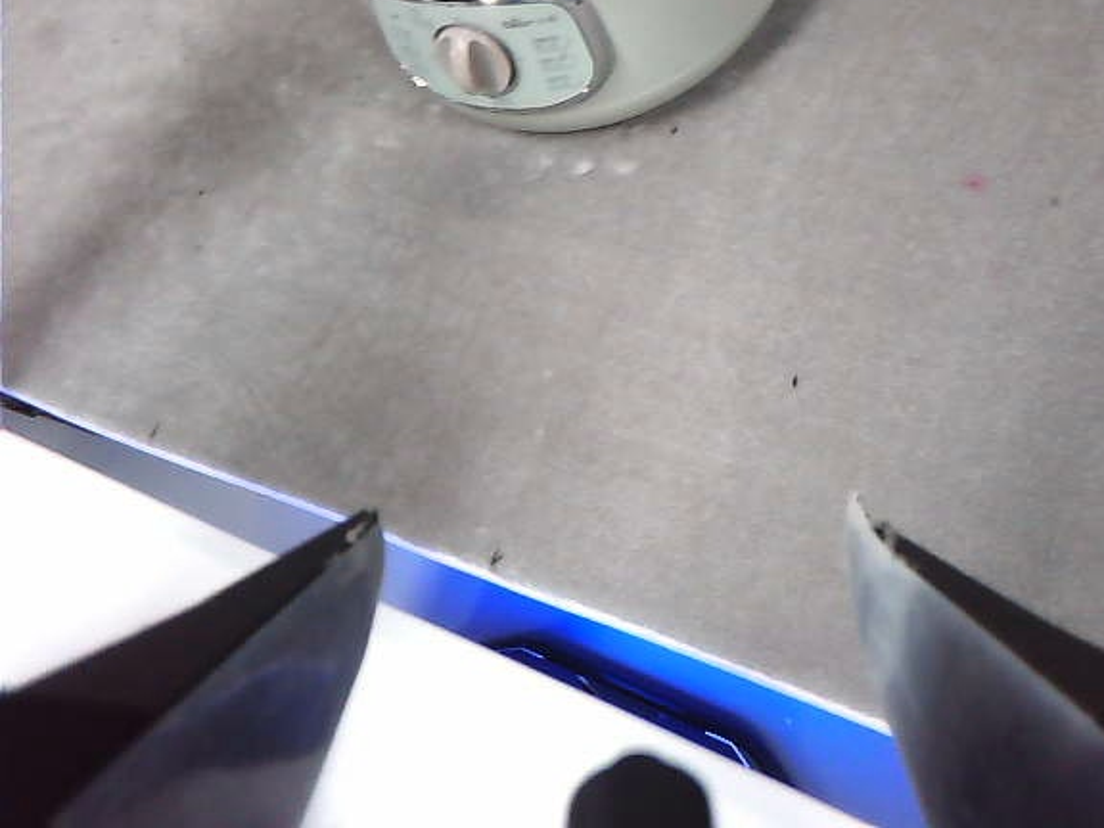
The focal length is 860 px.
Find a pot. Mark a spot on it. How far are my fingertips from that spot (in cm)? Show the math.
Where the fingertips would meet: pixel (628, 531), depth ≈ 13.4 cm
Pot: pixel (633, 6), depth ≈ 40.0 cm
Forward = object depth - fingertip depth = 40.0 - 13.4 = 26.6 cm
Right of the fingertips ≈ 0.2 cm
Down from the fingertips ≈ -19.2 cm
Total distance = sqrt(forward^2 + right^2 + down^2) = sqrt(26.6^2 + 0.2^2 + (-19.2)^2) = 32.8 cm
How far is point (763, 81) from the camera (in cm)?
47.3
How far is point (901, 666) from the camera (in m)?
0.11
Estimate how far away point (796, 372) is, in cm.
40.2
